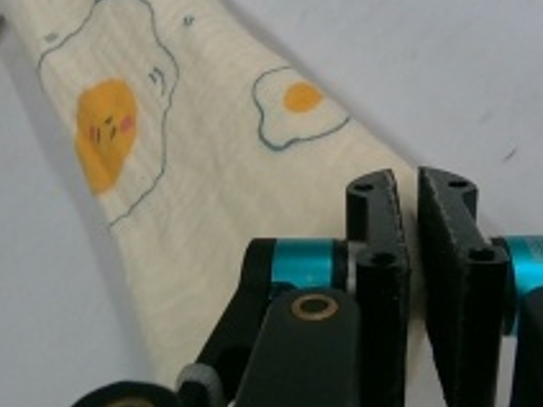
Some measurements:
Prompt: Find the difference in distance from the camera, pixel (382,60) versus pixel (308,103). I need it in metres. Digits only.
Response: 0.028

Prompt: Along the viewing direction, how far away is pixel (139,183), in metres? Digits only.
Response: 0.189

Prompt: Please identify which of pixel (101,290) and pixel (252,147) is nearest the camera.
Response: pixel (252,147)

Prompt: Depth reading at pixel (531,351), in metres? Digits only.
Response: 0.063

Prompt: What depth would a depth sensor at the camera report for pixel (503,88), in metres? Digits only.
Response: 0.158

